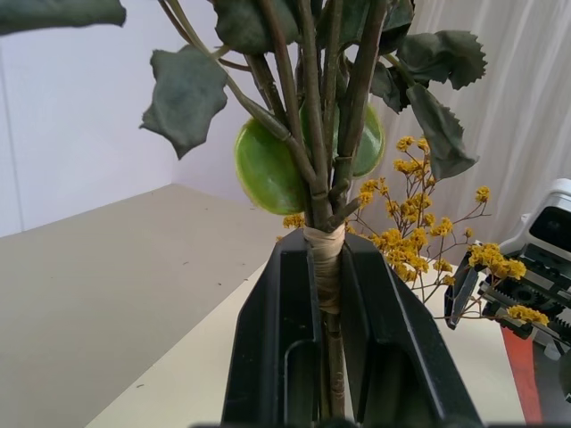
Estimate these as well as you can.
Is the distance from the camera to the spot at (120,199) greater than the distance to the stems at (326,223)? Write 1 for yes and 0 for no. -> 1
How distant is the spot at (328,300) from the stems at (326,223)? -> around 0.8 inches
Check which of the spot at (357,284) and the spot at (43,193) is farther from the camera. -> the spot at (43,193)
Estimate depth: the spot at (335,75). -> around 3.2 inches
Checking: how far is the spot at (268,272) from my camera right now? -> around 3.2 inches
